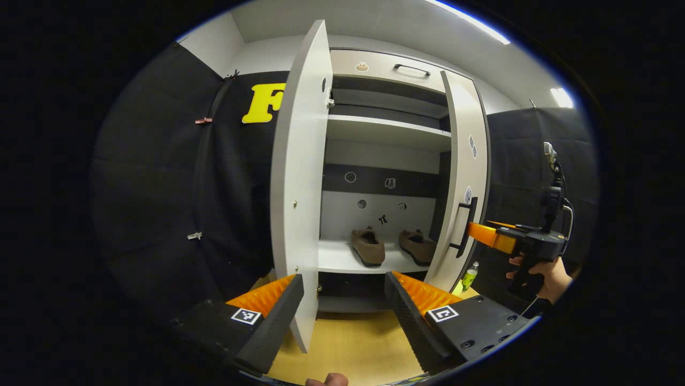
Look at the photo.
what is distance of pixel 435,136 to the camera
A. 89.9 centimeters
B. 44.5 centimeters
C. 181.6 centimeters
B. 44.5 centimeters
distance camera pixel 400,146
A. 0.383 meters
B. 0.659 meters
B. 0.659 meters
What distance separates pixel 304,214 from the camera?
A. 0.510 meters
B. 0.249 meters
B. 0.249 meters
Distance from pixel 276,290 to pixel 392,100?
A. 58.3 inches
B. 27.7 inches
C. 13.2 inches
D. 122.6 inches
B. 27.7 inches
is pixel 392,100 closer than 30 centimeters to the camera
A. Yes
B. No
B. No
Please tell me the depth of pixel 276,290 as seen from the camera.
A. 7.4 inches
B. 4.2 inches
B. 4.2 inches
